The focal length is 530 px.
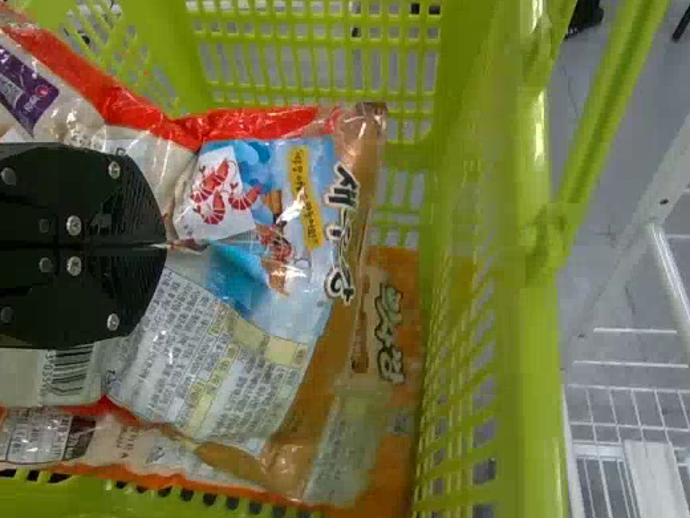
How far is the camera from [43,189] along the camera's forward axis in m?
0.119

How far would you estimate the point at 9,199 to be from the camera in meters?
0.112

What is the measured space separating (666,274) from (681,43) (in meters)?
1.654

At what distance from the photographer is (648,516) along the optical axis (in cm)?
50.2

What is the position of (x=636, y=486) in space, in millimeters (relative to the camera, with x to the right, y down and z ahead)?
(287, 225, 520)

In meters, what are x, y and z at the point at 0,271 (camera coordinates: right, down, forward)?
(-0.070, 0.003, 0.106)

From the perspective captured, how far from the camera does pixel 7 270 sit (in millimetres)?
107

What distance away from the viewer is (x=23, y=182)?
4.44 inches

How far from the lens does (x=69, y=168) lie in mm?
127

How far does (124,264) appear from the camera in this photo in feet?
0.493

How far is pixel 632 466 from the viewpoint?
20.96 inches

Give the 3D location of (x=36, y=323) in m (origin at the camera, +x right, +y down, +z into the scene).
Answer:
(-0.070, 0.015, 0.117)

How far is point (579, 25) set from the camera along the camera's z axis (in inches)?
65.40
